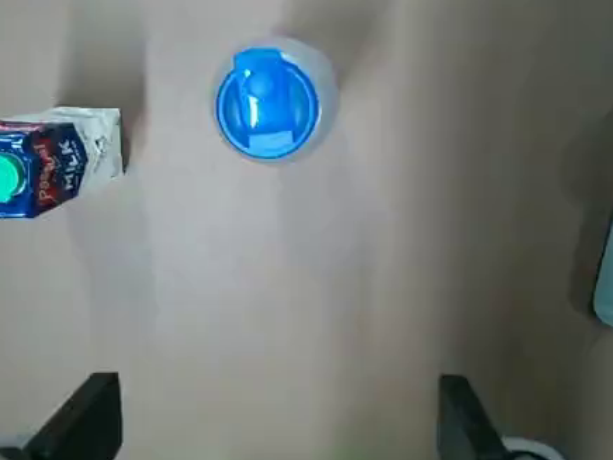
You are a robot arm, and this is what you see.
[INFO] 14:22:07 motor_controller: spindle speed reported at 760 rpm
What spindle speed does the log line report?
The log line reports a spindle speed of 760 rpm.

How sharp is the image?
Slightly soft and blurry

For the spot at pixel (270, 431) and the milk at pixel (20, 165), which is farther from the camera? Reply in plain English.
Comparing the spot at pixel (270, 431) with the milk at pixel (20, 165), the object at greater depth is the spot at pixel (270, 431).

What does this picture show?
A top-down view of a pale surface with a blue-lidded container, a milk carton with a green cap at the left edge, a light teal object partly in view at the right edge, and dark gripper fingers at the bottom.

